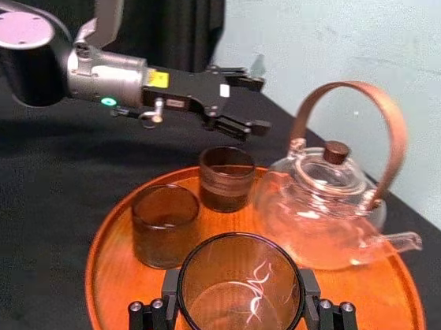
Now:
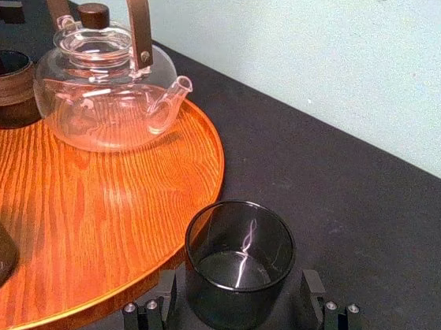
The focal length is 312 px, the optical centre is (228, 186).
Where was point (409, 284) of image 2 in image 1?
out of view
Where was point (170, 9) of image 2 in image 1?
[360, 124]
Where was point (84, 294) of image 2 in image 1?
out of view
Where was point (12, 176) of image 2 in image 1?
hidden
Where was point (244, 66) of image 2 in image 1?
[429, 197]
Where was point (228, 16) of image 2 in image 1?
[427, 150]
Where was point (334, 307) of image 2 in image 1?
on the gripper
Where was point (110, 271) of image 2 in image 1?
out of view
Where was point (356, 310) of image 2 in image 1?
on the gripper
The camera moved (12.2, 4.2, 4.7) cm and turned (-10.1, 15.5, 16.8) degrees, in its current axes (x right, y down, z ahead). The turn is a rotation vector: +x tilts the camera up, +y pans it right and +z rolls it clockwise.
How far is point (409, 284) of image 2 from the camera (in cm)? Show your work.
Same point in image 1: out of view, so can't triangulate
Depth ≈ 23.7 cm
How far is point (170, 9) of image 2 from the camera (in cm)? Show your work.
Same point in image 1: (360, 124)
Lens distortion: small
Corrected for the turn = (360, 124) rotated by (10.1, -15.5, -16.8) degrees = (244, 47)
Parallax in x = 244 - 170 = 74 px
Pixels from centre = 244 - 228 = 16 px
Depth = (focal length · move right - pixels from centre · move ahead) / parallax = (312 · 12.2 - 16 · 4.7) / 74 = (3806.4 - 75.2) / 74 = 3731.2 / 74 = 50.4 cm
